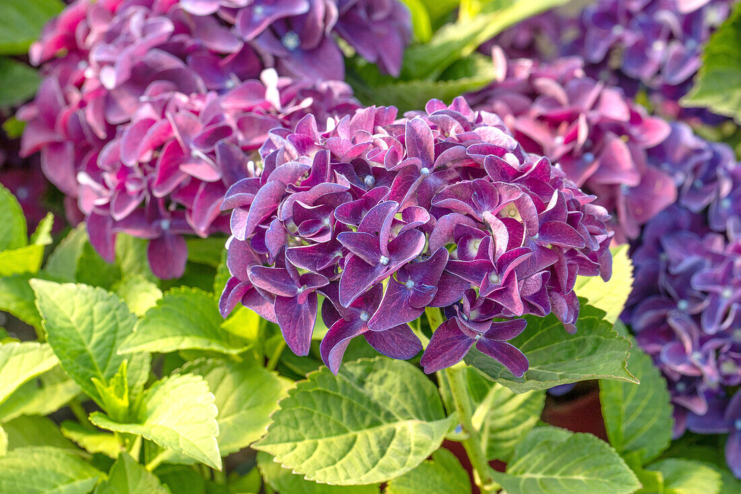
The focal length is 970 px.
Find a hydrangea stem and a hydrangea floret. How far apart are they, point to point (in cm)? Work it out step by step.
Hydrangea stem: pixel (465, 414), depth ≈ 45.2 cm
Hydrangea floret: pixel (409, 234), depth ≈ 36.1 cm
Difference in the image plane ≈ 8.8 cm
Depth difference = 45.2 - 36.1 = 9.1 cm
Distance = sqrt(difference in the image plane^2 + depth difference^2) = sqrt(8.8^2 + 9.1^2) = 12.7 cm
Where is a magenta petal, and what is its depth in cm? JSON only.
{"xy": [297, 321], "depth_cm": 38.4}
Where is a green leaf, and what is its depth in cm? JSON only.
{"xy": [358, 423], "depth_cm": 44.2}
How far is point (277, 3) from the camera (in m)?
0.531
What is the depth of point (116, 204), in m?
0.501
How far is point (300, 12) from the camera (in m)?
0.526
